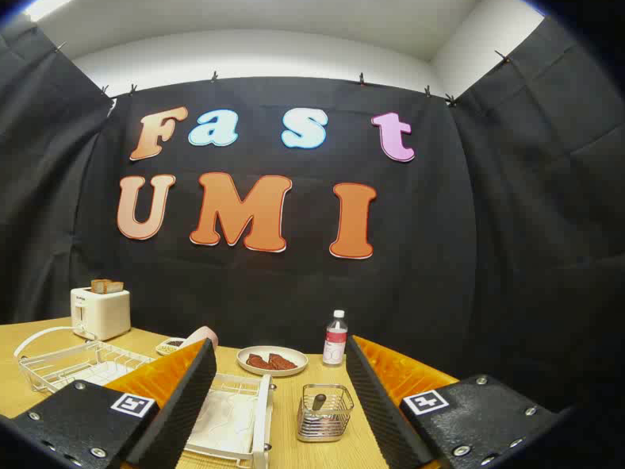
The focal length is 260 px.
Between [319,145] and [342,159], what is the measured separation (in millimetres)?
112

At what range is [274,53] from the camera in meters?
1.185

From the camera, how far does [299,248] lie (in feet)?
2.858

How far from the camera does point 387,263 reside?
2.864 ft

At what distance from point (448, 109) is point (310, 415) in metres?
1.430

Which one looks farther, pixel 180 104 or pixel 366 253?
pixel 180 104

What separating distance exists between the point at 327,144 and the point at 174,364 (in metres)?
0.990

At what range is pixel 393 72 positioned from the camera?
120.6 cm

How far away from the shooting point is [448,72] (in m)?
1.177

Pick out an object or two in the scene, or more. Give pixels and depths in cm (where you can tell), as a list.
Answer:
- white wire basket (70, 363)
- pink cup (201, 336)
- small bottle (335, 338): 62.9 cm
- dark-handled spoon (320, 401)
- pale plate (274, 367): 56.3 cm
- cream toaster (101, 313): 48.4 cm

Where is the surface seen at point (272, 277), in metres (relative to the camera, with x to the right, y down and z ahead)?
(-0.131, 0.164, 0.848)

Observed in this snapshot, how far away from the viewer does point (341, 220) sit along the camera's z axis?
896 mm

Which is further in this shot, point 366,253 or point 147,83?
point 147,83

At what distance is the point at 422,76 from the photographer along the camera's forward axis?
4.042 feet

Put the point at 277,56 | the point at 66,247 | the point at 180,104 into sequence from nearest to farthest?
the point at 66,247, the point at 180,104, the point at 277,56

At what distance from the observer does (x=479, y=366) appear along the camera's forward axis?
2.221ft

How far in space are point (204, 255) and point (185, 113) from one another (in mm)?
778

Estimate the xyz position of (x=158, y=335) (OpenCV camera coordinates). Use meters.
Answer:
(-0.491, 0.382, 0.677)
